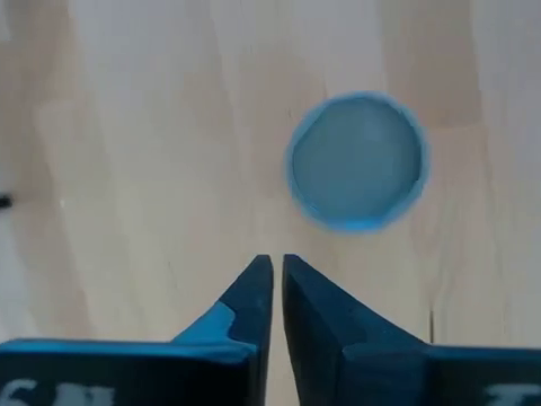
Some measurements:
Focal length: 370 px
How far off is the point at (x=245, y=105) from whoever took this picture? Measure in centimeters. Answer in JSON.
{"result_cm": 22.9}
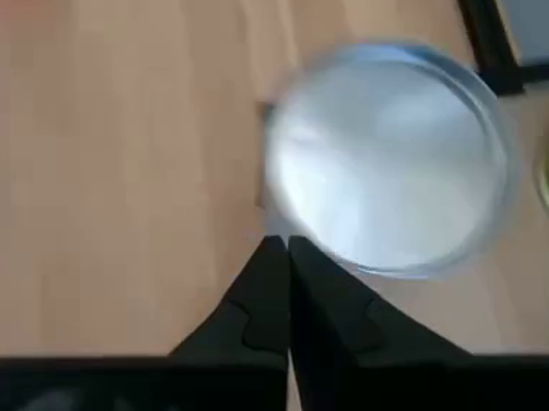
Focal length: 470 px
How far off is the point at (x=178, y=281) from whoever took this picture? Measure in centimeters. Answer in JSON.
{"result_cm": 35.7}
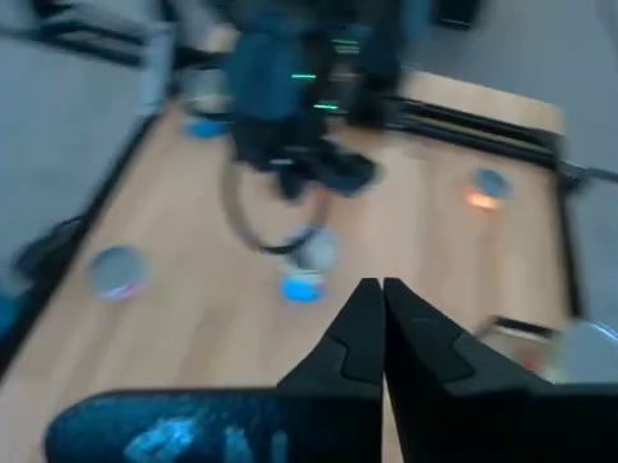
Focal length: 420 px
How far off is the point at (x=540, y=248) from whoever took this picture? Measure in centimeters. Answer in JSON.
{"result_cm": 67.0}
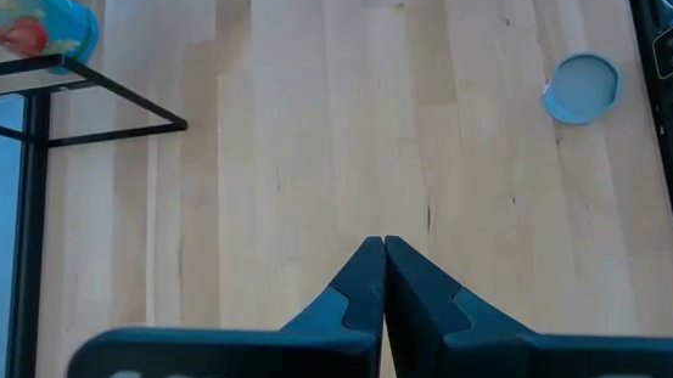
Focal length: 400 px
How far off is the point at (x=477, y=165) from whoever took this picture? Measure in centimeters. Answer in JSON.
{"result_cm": 41.3}
